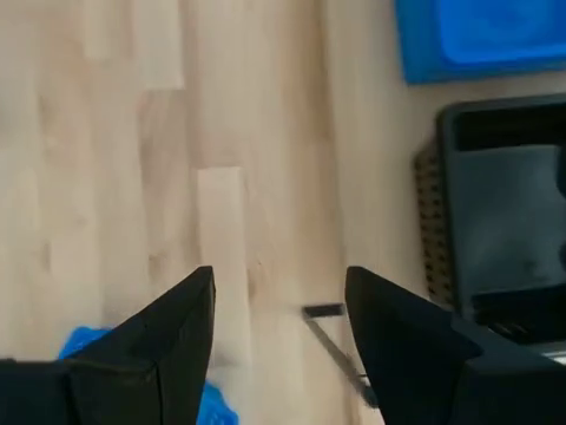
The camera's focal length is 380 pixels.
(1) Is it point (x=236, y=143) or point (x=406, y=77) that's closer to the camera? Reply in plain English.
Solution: In this photo, of point (x=236, y=143) and point (x=406, y=77), the one closer to the camera is point (x=406, y=77).
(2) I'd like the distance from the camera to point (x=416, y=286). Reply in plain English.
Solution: The camera is separated from point (x=416, y=286) by 23.1 cm.
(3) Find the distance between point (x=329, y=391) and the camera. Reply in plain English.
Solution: The distance from the camera to point (x=329, y=391) is 37.2 cm.
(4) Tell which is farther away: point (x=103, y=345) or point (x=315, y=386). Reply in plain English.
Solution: Depth comparison of point (x=103, y=345) and point (x=315, y=386): the farther is point (x=315, y=386).
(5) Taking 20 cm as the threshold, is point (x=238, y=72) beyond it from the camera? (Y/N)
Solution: Y
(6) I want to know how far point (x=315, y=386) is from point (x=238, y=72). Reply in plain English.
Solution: Straight-line distance, point (x=315, y=386) to point (x=238, y=72): 31.1 cm.
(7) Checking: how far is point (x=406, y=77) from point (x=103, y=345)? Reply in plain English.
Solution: distance from point (x=406, y=77) to point (x=103, y=345) is roughly 22.2 cm
